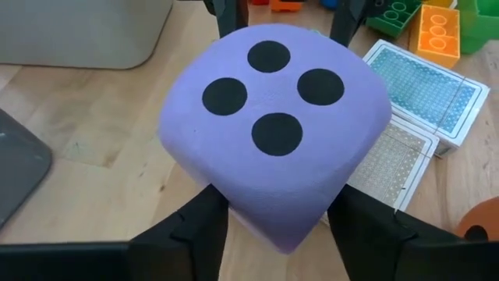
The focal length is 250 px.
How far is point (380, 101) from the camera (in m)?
0.080
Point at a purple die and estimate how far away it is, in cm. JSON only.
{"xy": [276, 114], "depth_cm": 8.0}
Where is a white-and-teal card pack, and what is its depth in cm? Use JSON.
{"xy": [437, 97], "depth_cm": 18.5}
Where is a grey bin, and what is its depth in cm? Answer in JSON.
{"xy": [75, 33], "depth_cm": 20.2}
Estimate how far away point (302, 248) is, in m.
0.157
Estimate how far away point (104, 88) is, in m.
0.235
